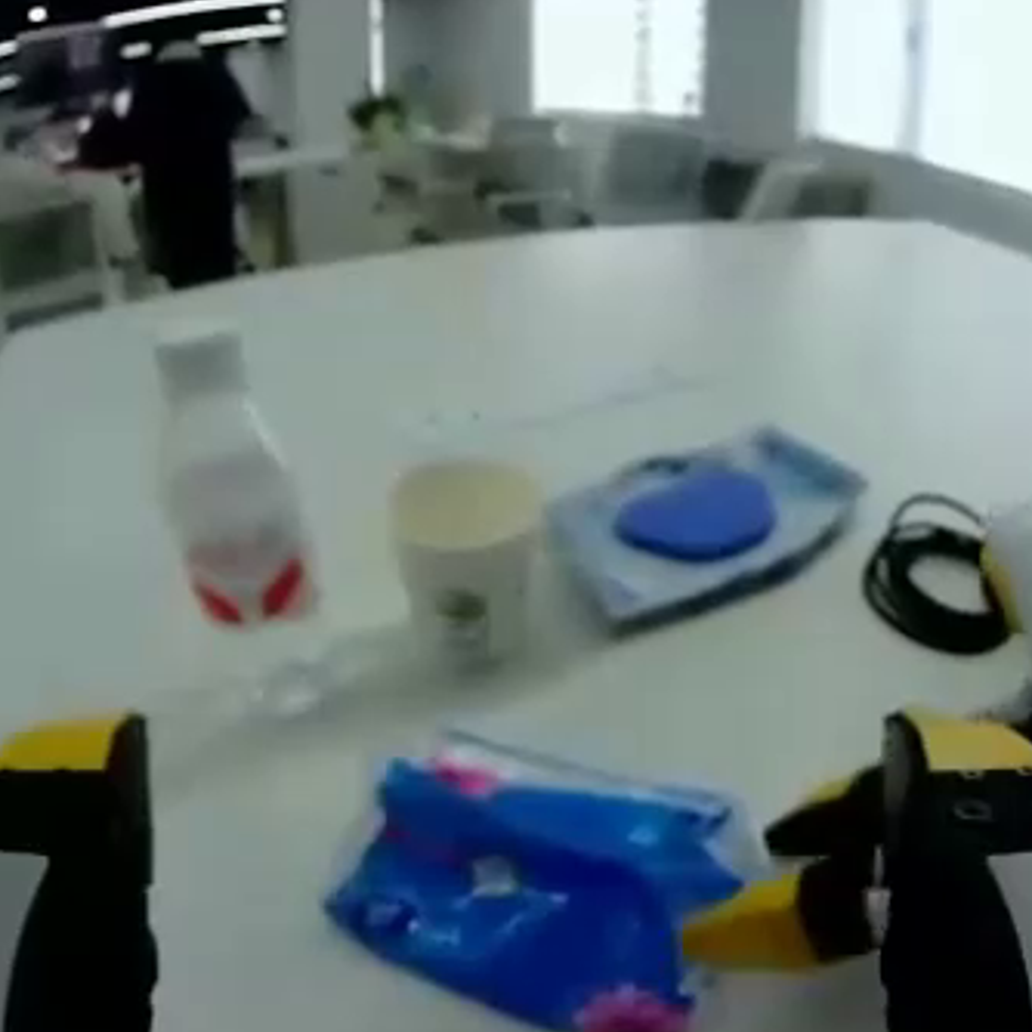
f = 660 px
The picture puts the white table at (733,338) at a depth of 67.8 cm.
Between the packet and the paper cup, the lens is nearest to the packet.
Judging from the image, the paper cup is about 9.5 cm long.
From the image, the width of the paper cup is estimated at 5.7 cm.
